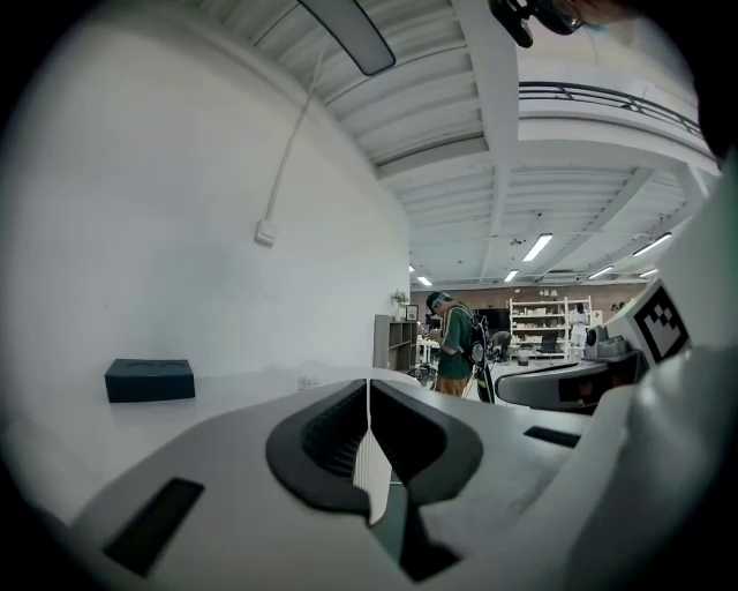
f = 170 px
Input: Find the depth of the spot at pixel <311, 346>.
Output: 86.2 centimeters
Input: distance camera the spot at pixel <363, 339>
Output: 127.4 centimeters
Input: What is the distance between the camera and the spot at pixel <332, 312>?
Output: 100.5 centimeters
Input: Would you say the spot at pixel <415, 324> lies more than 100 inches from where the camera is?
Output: no
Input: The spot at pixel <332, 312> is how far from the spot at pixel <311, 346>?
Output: 23.7 centimeters
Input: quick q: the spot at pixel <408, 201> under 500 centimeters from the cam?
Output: yes
